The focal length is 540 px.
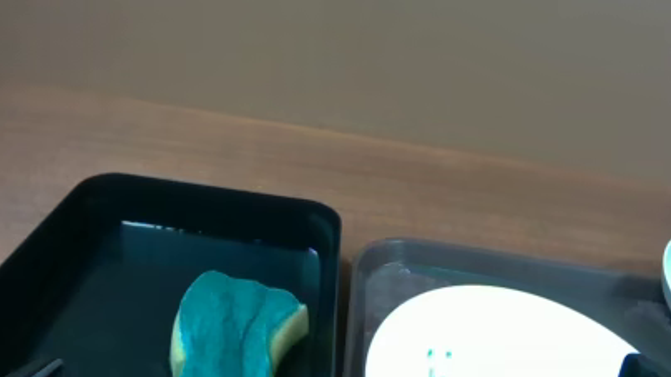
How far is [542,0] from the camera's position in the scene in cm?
53.4

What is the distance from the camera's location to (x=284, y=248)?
1.334 ft

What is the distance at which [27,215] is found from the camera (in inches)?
16.07

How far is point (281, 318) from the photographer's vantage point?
0.988ft

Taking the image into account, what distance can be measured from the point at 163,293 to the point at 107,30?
359 mm

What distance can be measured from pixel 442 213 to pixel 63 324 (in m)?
0.320

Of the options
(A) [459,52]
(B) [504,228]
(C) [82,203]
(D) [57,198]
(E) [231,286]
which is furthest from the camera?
(A) [459,52]

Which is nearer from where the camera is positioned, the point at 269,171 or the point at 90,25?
the point at 269,171

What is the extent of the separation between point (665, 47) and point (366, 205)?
0.356 metres

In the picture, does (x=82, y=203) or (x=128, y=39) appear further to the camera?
(x=128, y=39)

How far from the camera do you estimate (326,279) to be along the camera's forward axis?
1.212 ft

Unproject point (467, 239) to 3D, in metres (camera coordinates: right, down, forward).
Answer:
(0.114, 0.044, 0.463)

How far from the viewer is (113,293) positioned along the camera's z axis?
1.126ft

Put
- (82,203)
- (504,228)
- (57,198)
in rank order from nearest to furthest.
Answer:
1. (82,203)
2. (57,198)
3. (504,228)

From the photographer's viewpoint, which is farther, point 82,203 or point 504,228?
point 504,228

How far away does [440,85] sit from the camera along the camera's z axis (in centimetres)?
58.5

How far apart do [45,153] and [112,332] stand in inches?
9.88

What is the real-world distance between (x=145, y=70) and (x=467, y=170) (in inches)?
14.62

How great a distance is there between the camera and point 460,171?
57.5 centimetres

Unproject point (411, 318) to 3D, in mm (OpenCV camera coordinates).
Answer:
(47, 80, 332)

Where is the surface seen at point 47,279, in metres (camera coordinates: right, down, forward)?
(-0.178, 0.056, 0.334)

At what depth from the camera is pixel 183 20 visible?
22.51 inches

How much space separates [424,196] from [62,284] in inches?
12.45
